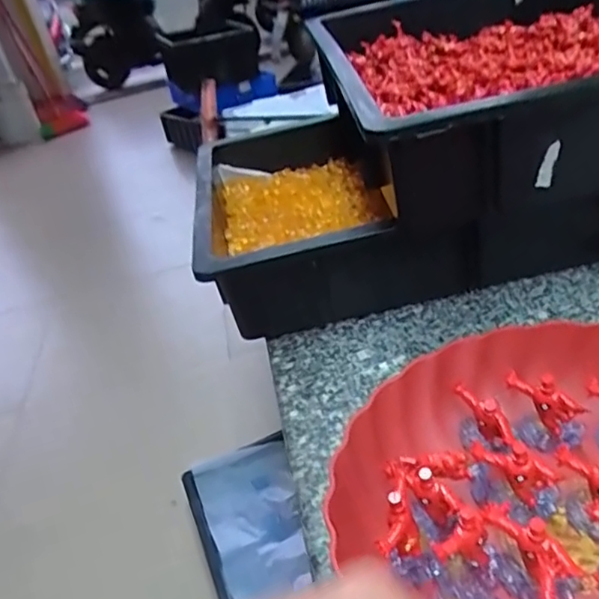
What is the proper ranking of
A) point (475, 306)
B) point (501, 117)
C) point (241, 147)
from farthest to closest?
point (241, 147) > point (475, 306) > point (501, 117)

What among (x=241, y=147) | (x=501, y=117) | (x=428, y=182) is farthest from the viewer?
(x=241, y=147)

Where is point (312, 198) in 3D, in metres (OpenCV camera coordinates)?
(0.016, -0.120, 0.715)

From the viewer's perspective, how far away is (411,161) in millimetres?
408

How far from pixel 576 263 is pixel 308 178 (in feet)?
1.062

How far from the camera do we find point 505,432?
1.181 ft

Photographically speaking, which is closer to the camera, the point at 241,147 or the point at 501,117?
the point at 501,117

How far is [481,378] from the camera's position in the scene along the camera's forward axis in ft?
1.343

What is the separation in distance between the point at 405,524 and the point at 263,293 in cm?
23.6

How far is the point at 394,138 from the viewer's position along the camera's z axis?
15.14 inches

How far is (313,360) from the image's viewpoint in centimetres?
50.2

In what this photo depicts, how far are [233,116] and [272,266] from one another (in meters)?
0.693

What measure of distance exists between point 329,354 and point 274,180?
29.6cm

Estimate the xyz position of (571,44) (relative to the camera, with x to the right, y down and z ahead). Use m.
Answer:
(0.272, -0.255, 0.603)

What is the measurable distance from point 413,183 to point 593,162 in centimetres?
12.9

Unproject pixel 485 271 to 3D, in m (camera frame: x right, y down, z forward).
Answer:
(0.159, -0.024, 0.516)

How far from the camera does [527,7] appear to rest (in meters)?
0.741

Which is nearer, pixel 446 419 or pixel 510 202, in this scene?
pixel 446 419

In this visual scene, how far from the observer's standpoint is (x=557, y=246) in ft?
1.677

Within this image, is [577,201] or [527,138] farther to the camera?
[577,201]

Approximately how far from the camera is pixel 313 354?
50.8cm

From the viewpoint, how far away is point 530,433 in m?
0.379

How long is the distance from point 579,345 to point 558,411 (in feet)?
0.185
